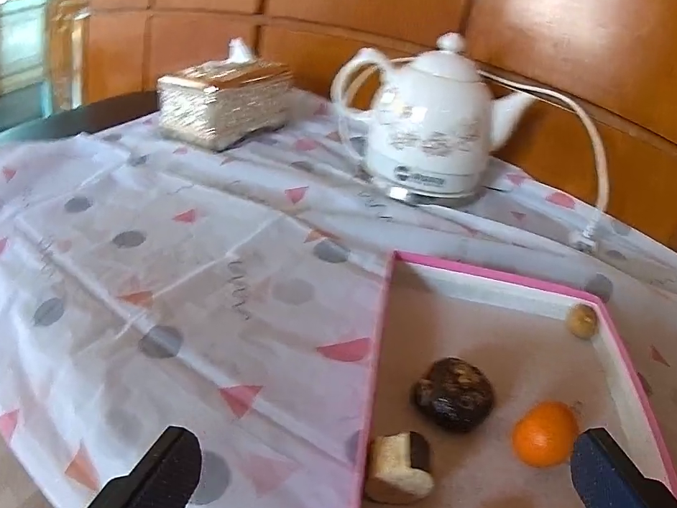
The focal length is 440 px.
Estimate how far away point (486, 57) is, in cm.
52.8
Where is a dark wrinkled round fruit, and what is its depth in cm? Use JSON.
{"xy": [455, 393], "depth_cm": 24.2}
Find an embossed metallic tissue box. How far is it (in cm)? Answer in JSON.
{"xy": [211, 104], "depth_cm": 47.8}
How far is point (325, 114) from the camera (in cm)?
65.9
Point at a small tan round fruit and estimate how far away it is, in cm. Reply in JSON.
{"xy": [583, 319], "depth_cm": 33.7}
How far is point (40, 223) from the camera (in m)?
0.328
